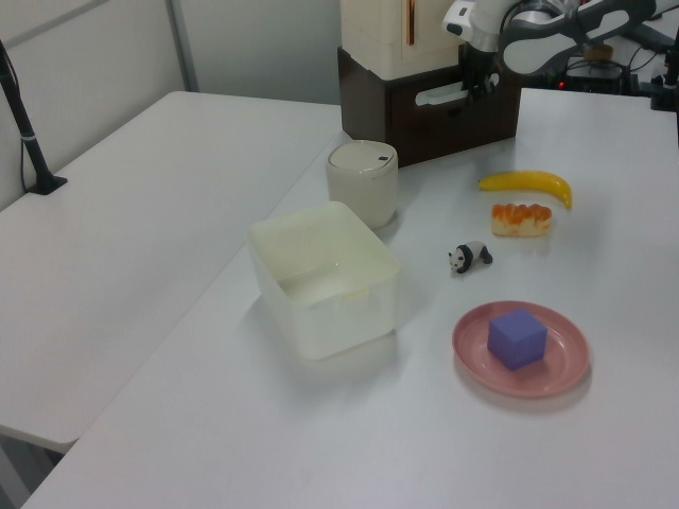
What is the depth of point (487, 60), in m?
1.259
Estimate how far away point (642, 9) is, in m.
0.951
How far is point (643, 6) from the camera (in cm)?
94.8
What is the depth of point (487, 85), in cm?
130.0
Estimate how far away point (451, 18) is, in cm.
122.4
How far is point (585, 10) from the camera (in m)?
0.994
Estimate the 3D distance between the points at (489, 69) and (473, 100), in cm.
11.5
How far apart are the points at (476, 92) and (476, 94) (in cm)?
0.5
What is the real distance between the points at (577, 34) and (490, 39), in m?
0.211
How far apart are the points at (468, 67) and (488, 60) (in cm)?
8.0
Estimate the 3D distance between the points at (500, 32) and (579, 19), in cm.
20.3
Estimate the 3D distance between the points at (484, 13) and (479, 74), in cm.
16.6
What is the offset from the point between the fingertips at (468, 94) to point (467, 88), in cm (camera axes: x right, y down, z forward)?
-0.3, -1.3, -0.2
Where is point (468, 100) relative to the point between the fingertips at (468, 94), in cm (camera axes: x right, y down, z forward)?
-0.3, 1.5, -1.6
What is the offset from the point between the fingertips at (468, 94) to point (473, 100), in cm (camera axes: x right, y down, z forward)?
0.8, 1.6, -1.9
